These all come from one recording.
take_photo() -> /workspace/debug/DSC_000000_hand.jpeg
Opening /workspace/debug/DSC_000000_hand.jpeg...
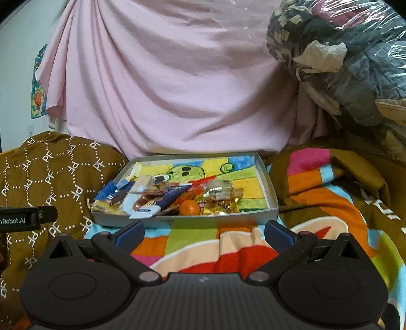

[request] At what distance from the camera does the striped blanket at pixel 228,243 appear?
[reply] ~26.6 cm
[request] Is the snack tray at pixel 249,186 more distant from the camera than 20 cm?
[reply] yes
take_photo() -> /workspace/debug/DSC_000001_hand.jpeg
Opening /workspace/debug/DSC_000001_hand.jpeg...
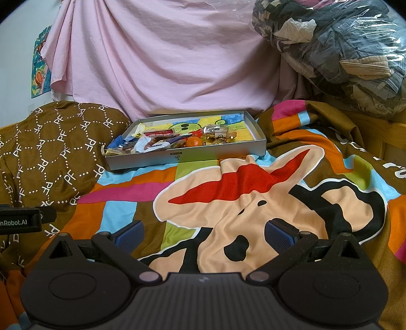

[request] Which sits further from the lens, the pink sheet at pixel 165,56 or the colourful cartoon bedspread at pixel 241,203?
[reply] the pink sheet
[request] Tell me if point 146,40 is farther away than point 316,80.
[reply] yes
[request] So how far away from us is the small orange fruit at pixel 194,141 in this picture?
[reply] ~36.4 cm
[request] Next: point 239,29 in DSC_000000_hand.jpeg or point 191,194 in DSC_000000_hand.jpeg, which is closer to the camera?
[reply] point 191,194 in DSC_000000_hand.jpeg
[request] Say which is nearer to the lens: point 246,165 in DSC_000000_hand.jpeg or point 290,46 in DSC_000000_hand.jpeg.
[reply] point 290,46 in DSC_000000_hand.jpeg
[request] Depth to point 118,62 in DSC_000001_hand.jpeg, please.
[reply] ~51.5 cm
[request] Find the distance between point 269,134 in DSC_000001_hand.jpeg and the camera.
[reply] ~39.5 cm
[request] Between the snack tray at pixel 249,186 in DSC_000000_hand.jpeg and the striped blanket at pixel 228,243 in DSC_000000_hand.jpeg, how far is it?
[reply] ~16.9 cm
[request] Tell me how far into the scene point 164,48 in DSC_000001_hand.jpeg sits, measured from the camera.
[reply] ~51.6 cm
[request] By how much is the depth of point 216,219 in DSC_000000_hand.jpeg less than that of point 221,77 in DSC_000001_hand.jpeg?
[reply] 24.3 cm
